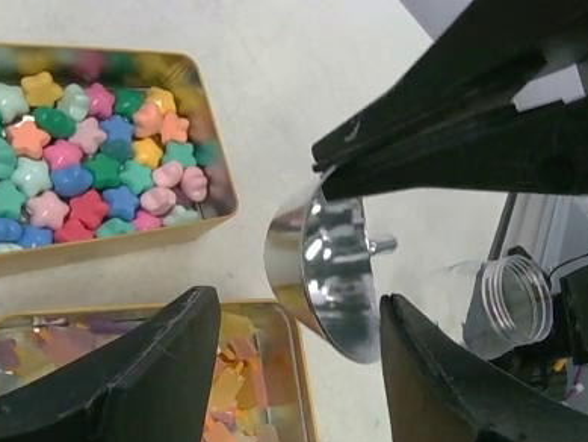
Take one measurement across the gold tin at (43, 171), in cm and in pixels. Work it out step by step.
Physical size ≈ 12.4 cm
Edges: (22, 43), (59, 264)
Apparent size = sqrt((59 - 22)^2 + (264 - 43)^2) = 224 px
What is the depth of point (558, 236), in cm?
71.5
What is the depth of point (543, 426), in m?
0.068
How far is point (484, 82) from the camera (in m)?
0.128
